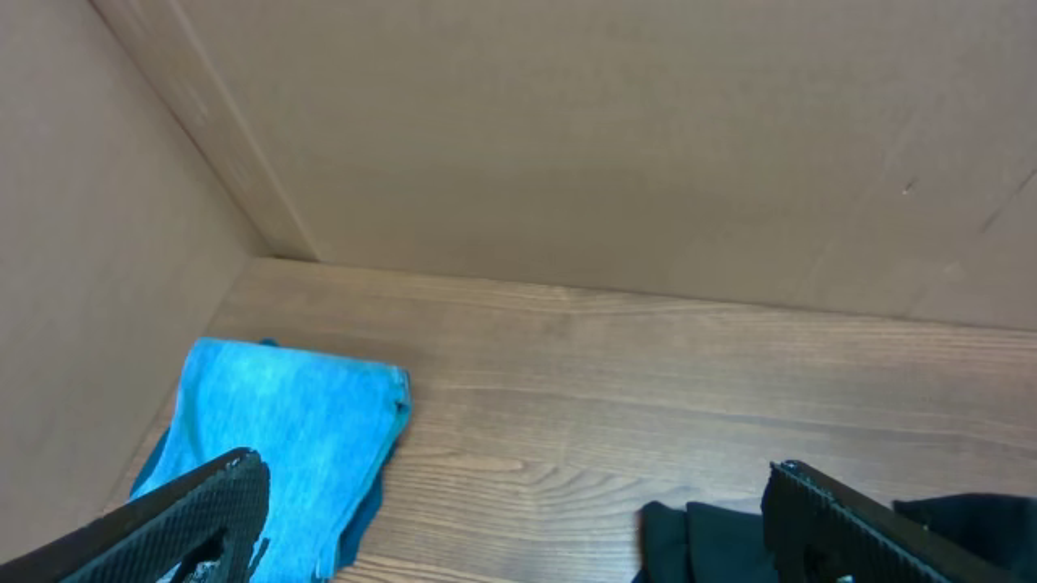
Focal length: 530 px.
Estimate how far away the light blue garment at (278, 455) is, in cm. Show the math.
True size ≈ 21.6 cm
Edge pixels: (175, 414), (366, 491)
Size in pixels = √((366 − 175)² + (491 − 414)²) = 206 px
Depth = focal length × true size ÷ size in pixels = 530 × 21.6 ÷ 206 = 55.6 cm
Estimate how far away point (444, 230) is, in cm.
68.9
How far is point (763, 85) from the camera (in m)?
0.458
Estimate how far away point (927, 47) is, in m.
0.413
